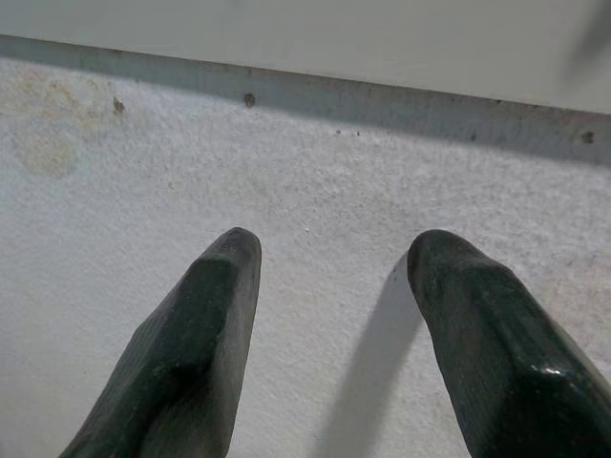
Query: Tell me the distance between the camera and the spot at 576,109.
Result: Approximately 73 millimetres
Query: what is distance of the spot at 49,257 to the camera
Result: Approximately 185 millimetres
Query: What distance separates the spot at 581,339 from the spot at 245,203?
Result: Approximately 96 millimetres
Query: What's the front-to-back distance from the spot at 581,339 to the spot at 52,121, relative to the camera?
Result: Approximately 48 millimetres
Query: Need the closer of the spot at 245,203 and the spot at 9,152 to the camera.
Result: The spot at 245,203
Query: From the camera, how far is the spot at 136,178?
Result: Approximately 135 millimetres
Query: Checking: how far is the spot at 49,257 from the spot at 136,178?
Result: Approximately 88 millimetres
